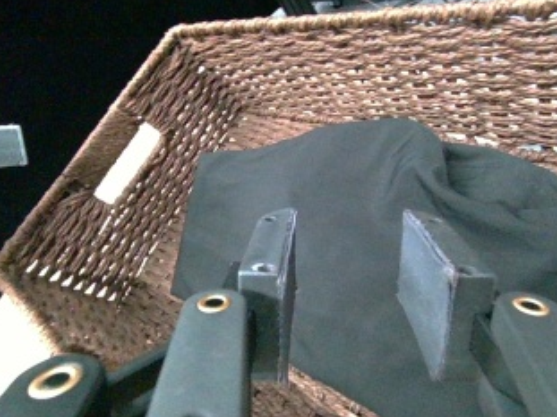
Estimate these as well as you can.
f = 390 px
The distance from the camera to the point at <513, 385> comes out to 2.3 in.
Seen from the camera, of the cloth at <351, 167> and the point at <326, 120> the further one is the point at <326, 120>.
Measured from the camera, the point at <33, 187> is 21.3 in away.
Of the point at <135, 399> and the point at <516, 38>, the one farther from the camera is the point at <516, 38>.
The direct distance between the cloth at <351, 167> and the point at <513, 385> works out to 8.0 in.
